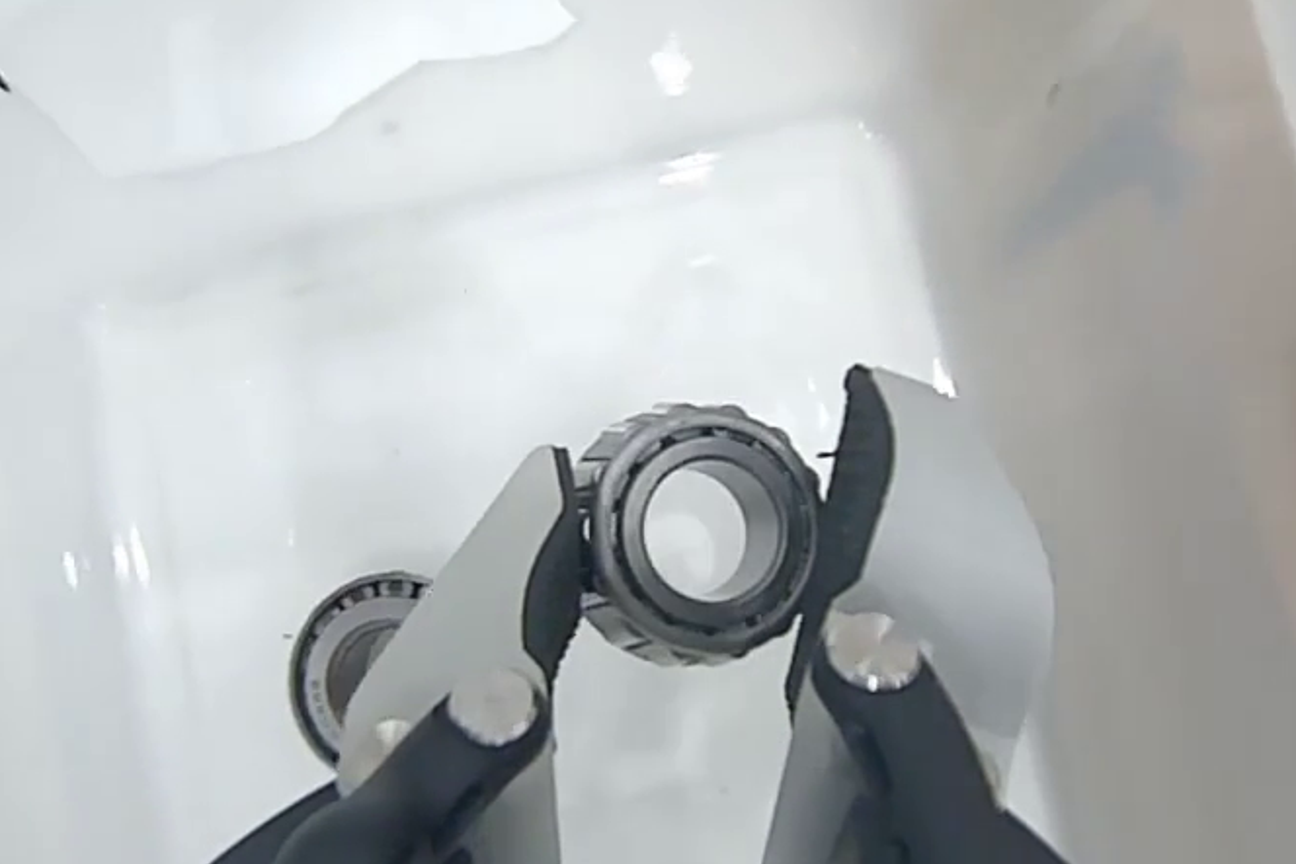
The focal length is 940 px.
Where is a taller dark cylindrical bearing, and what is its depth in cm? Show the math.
Position in the image: (670, 615)
Opposite edges: (694, 407), (708, 662)
Size in pixels = sqrt((708 - 694)^2 + (662 - 407)^2) = 255 px
Physical size ≈ 3.3 cm
Distance from the camera = focal length * physical size / size in pixels = 940 * 3.3 / 255 = 12.2 cm
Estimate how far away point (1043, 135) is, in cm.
13.3
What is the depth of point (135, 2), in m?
0.113
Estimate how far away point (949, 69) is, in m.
0.156
